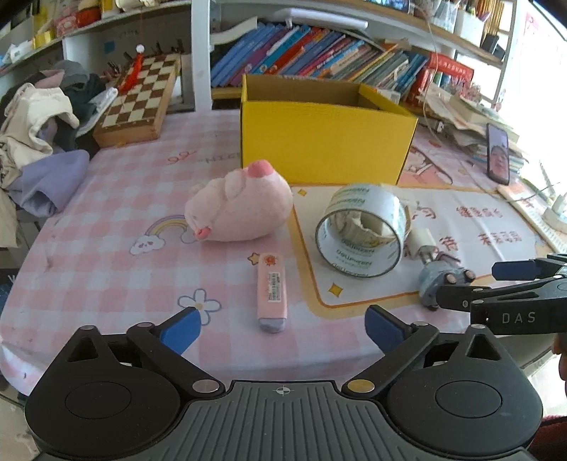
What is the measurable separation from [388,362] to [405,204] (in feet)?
0.936

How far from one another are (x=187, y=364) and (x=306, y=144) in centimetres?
30.2

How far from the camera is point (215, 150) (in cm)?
42.3

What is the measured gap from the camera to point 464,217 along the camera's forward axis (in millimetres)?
352

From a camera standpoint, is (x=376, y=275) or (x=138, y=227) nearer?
(x=376, y=275)

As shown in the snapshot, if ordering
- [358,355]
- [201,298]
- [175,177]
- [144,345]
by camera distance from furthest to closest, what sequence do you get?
1. [175,177]
2. [201,298]
3. [358,355]
4. [144,345]

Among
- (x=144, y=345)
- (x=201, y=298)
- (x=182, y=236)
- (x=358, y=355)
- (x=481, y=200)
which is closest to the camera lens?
(x=144, y=345)

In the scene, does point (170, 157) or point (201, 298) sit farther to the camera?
point (170, 157)

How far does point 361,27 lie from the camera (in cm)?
45.7

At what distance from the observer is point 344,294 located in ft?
0.795

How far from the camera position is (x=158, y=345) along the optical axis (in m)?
0.077

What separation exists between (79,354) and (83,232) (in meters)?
0.281

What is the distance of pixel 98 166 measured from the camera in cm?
38.0

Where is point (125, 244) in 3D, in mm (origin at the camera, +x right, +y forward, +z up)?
(-182, 263, 1)

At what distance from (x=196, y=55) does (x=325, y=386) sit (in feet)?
2.156

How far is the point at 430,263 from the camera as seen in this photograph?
0.239m

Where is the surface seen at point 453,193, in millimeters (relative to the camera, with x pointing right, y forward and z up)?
(305, 402, 93)

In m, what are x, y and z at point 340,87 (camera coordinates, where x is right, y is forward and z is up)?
(0.111, 0.448, 0.309)

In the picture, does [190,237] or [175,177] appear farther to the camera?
[175,177]

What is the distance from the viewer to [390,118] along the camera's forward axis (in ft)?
0.977

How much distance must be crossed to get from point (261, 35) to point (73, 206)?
23.22 inches

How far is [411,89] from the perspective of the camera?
2.171ft

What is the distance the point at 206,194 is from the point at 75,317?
18.3cm
